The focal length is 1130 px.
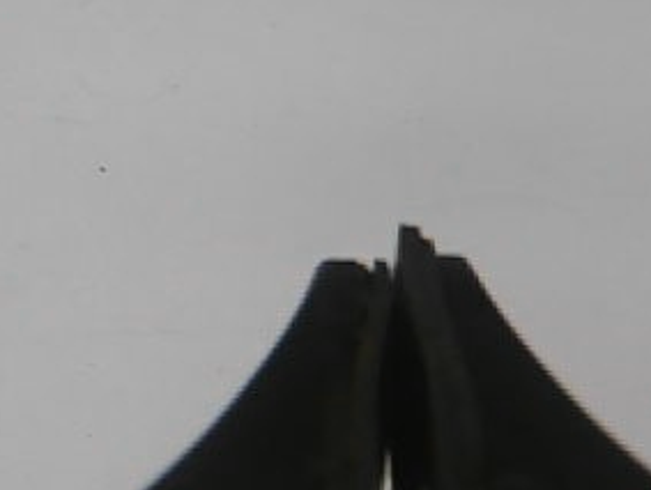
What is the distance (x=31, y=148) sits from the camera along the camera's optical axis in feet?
1.35

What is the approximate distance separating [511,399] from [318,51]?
0.36 m

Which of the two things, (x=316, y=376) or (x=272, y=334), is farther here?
(x=272, y=334)

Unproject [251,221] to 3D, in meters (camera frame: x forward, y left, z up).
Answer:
(0.401, 0.026, 0.008)

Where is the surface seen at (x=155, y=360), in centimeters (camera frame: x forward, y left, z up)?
(37.3, 5.4, -3.6)

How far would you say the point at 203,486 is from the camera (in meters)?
0.08

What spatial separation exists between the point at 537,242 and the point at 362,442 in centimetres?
32.5

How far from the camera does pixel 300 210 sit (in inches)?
15.96

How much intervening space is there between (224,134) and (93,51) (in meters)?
0.07

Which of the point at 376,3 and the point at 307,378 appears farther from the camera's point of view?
the point at 376,3

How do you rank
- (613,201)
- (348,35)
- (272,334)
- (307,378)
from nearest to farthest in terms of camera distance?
(307,378) → (272,334) → (613,201) → (348,35)

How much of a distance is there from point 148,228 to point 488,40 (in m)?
0.16

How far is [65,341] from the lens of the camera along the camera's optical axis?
37.4cm

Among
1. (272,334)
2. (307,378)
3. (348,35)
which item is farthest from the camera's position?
(348,35)

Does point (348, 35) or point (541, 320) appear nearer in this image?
point (541, 320)

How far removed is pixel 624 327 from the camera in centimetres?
38.7

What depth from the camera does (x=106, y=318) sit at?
0.38m

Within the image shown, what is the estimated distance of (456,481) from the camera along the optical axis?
0.266ft

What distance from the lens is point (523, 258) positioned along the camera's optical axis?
0.40 m

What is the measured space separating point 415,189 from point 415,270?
0.29m

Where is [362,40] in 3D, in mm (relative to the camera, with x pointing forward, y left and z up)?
(450, -15, 82)

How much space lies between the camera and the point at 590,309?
15.37 inches
